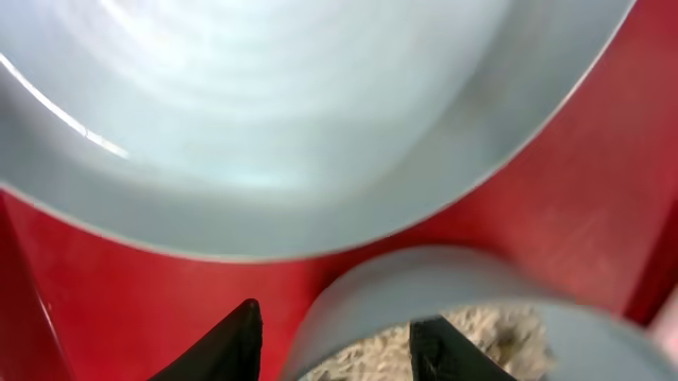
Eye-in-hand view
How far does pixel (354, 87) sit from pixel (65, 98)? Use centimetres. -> 8.0 cm
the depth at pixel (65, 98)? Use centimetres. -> 9.4 cm
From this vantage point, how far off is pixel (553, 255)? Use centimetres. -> 12.1 cm
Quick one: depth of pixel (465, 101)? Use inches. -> 3.7 in
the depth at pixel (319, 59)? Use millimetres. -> 93 mm
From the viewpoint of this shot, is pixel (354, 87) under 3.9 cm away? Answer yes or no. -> no
